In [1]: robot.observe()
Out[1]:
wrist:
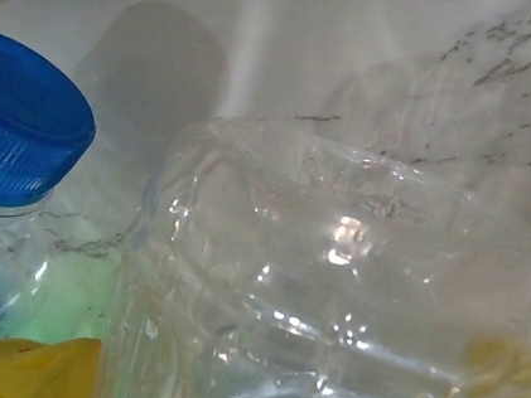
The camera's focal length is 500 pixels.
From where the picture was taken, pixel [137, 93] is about 12 cm away.
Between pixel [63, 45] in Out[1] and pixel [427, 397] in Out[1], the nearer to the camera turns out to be pixel [427, 397] in Out[1].
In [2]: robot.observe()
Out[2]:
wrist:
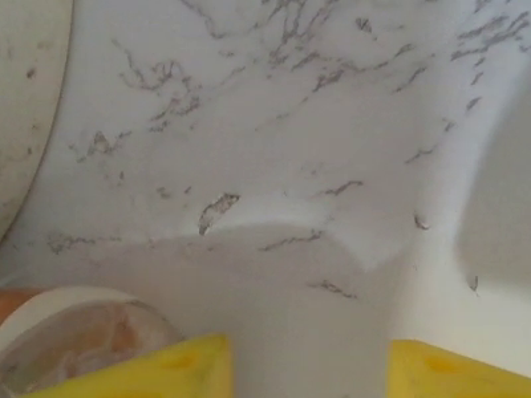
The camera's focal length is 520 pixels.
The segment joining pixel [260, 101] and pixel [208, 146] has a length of 2 cm.
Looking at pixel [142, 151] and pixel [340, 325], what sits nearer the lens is pixel [340, 325].
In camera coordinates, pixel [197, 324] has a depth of 13 cm.
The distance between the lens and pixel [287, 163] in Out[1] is 11 cm.
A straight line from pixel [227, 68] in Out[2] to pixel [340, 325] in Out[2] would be 6 cm long.
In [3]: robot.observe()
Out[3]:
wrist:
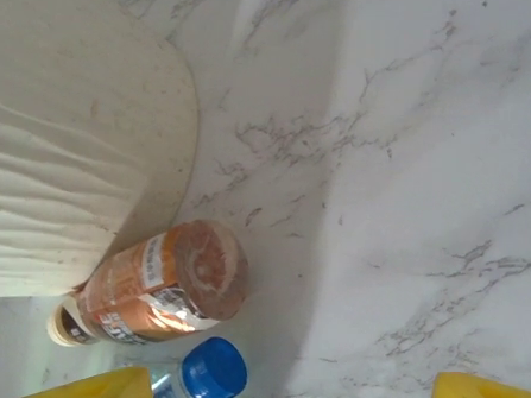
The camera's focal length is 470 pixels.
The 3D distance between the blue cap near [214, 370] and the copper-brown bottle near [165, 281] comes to 5 cm.
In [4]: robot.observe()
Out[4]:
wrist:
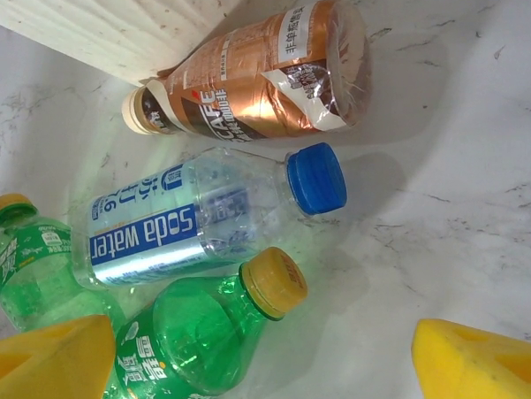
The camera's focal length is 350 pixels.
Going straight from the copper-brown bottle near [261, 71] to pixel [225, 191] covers 6 cm.
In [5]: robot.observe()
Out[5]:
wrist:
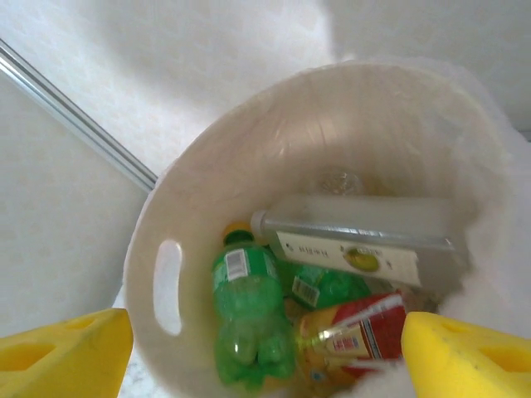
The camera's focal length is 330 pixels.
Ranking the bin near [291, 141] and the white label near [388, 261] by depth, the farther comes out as the bin.
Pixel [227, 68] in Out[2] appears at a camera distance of 12 cm.
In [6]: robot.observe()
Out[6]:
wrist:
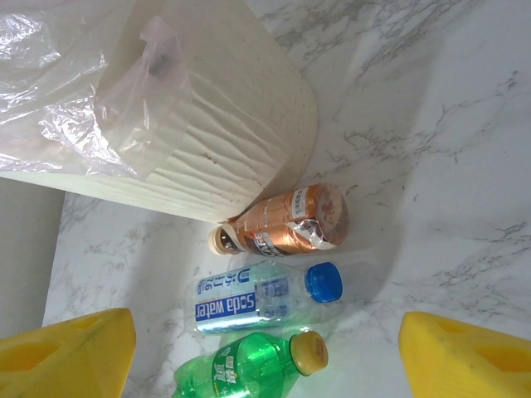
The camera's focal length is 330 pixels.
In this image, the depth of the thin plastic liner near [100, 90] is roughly 16 cm.
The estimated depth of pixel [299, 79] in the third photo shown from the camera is 29 cm.
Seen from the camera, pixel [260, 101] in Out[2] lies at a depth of 12 cm.
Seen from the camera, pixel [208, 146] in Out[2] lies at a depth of 13 cm.
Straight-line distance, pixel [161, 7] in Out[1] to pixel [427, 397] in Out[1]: 10 cm.
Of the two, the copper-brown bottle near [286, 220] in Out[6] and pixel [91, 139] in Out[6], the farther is the copper-brown bottle near [286, 220] in Out[6].
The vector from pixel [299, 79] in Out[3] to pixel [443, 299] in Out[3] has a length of 16 cm.
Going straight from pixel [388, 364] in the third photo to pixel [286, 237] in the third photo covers 9 cm.
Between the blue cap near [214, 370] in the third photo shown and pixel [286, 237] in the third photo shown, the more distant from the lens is pixel [286, 237] in the third photo shown.
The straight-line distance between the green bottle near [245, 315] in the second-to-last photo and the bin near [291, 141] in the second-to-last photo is 18 cm.
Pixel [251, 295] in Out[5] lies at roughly 26 cm from the camera.
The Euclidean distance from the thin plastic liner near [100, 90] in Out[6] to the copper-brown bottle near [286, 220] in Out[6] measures 17 cm.
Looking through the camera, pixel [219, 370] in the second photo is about 9 cm away.
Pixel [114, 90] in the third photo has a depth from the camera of 27 cm.
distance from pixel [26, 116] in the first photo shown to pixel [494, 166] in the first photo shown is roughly 9 cm
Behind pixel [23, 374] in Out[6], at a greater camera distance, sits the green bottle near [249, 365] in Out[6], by 21 cm.
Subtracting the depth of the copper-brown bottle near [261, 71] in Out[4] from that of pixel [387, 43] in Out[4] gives 4 cm.
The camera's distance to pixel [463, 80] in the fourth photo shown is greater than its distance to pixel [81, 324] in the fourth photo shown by 9 cm.
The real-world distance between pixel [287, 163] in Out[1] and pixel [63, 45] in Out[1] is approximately 6 cm.
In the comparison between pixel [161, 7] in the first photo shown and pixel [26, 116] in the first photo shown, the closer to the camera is pixel [26, 116] in the first photo shown.
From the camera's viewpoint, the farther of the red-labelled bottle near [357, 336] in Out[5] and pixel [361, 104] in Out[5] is pixel [361, 104] in Out[5].
